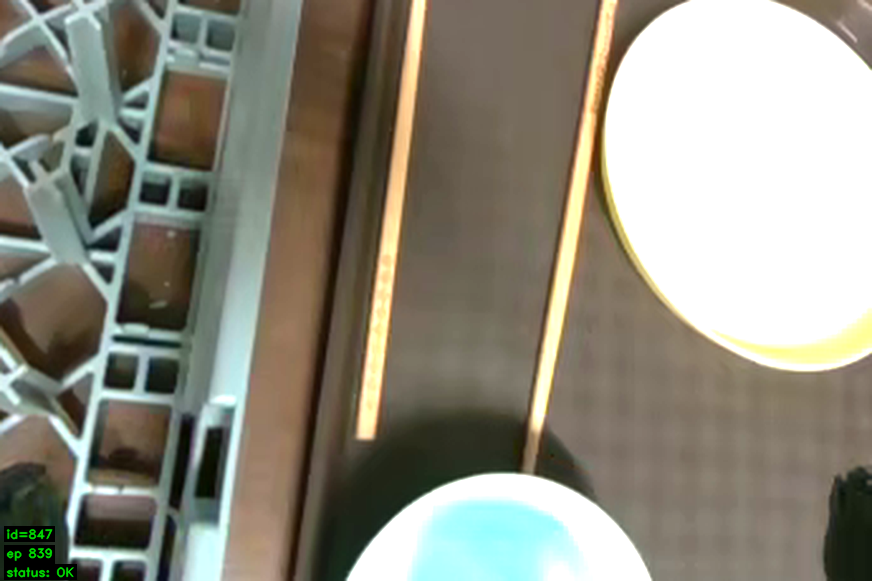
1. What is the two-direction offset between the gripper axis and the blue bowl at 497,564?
23 mm to the right and 180 mm down
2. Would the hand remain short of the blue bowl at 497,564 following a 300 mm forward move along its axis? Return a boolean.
False
